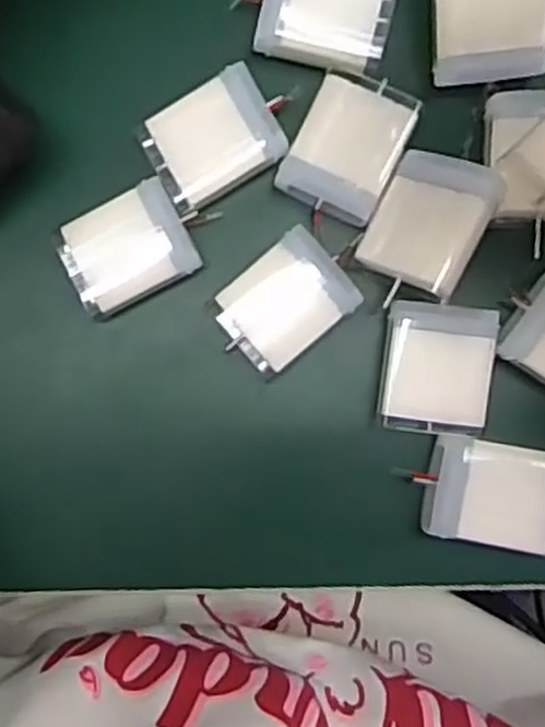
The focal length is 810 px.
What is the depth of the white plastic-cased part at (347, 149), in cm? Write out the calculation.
Opposite edges: (380, 82), (316, 210)
Real size ≈ 5.7 cm
Apparent size = sqrt((380 - 316)^2 + (210 - 82)^2) = 143 px
Distance from the camera = focal length * real size / apparent size = 810 * 5.7 / 143 = 32.3 cm
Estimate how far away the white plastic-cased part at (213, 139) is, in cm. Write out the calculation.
Opposite edges: (156, 172), (268, 104)
Real size ≈ 5.3 cm
Apparent size = sqrt((268 - 156)^2 + (172 - 104)^2) = 131 px
Distance from the camera = focal length * real size / apparent size = 810 * 5.3 / 131 = 32.8 cm
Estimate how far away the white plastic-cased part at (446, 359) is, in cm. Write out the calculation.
Opposite edges: (444, 304), (430, 433)
Real size ≈ 5.3 cm
Apparent size = sqrt((444 - 430)^2 + (433 - 304)^2) = 130 px
Distance from the camera = focal length * real size / apparent size = 810 * 5.3 / 130 = 33.0 cm
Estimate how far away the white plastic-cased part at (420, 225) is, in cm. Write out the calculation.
Opposite edges: (461, 159), (399, 281)
Real size ≈ 5.4 cm
Apparent size = sqrt((461 - 399)^2 + (281 - 159)^2) = 137 px
Distance from the camera = focal length * real size / apparent size = 810 * 5.4 / 137 = 31.9 cm
